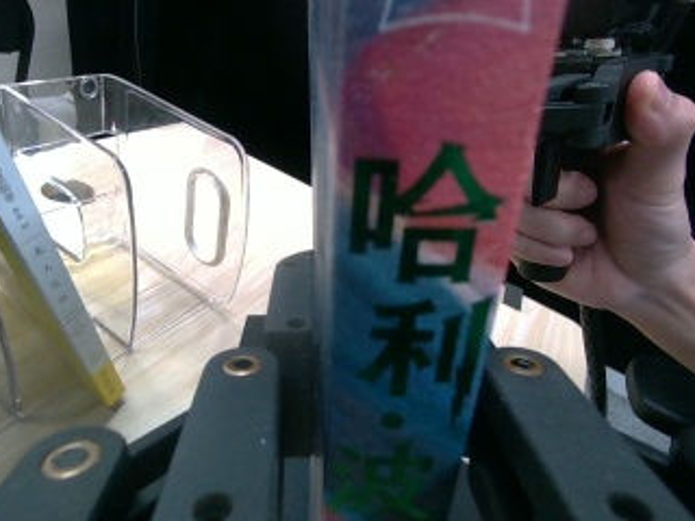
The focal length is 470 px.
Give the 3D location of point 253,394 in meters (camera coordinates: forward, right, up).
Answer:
(0.066, -0.014, -0.019)

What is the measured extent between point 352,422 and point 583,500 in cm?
2.9

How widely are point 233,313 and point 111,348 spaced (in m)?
0.099

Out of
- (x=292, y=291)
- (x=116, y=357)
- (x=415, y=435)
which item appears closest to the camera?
(x=415, y=435)

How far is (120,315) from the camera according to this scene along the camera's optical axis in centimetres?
34.2

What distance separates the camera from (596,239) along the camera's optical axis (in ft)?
0.920

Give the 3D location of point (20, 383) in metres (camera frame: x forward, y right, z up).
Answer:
(0.272, -0.202, -0.076)

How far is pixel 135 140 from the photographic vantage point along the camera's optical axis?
34.7 centimetres

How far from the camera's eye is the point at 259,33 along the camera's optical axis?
3.622 ft

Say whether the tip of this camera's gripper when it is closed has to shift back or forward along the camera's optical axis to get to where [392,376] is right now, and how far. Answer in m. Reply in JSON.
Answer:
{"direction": "back", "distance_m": 0.051}

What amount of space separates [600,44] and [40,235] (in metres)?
0.252

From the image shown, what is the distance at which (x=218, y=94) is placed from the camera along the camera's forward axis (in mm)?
1238

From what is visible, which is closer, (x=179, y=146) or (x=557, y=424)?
(x=557, y=424)

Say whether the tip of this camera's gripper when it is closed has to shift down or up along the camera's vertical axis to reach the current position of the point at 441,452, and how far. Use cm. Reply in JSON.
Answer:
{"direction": "down", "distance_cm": 2.1}

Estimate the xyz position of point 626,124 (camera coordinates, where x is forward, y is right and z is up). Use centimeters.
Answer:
(21.0, 11.9, 5.8)

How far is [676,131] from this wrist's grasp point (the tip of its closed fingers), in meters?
0.179

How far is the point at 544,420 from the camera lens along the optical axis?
0.211 feet

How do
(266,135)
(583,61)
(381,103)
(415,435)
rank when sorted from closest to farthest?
(381,103), (415,435), (583,61), (266,135)

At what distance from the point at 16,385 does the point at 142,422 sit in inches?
3.04

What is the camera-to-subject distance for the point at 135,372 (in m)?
0.307

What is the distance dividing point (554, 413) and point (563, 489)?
0.014m

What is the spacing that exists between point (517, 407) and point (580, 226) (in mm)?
220

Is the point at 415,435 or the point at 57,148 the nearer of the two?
the point at 415,435

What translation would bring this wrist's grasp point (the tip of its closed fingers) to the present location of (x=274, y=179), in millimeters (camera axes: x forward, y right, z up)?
(503, -98, 114)

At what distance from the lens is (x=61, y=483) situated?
0.052m

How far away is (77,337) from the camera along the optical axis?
0.749 ft

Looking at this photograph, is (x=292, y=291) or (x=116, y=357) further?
(x=116, y=357)
